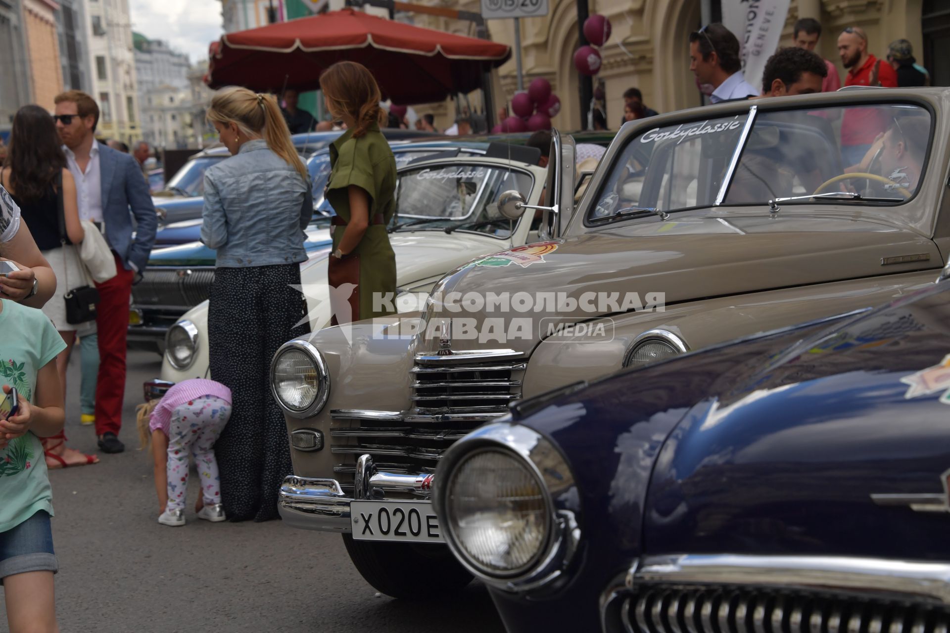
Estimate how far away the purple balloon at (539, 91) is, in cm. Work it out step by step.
Edge pixels: (539, 77), (539, 105)
Physical span ≈ 34.9 cm
Span in pixels = 105 - 77 = 28 px
Focal length ≈ 1150 px
Depth = focal length · physical span / span in pixels = 1150 · 34.9 / 28 = 1433.4 cm
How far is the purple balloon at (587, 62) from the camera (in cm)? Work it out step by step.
Edge pixels: (587, 45), (587, 75)
Physical span ≈ 31.8 cm
Span in pixels = 75 - 45 = 30 px
Depth = focal length · physical span / span in pixels = 1150 · 31.8 / 30 = 1219.0 cm
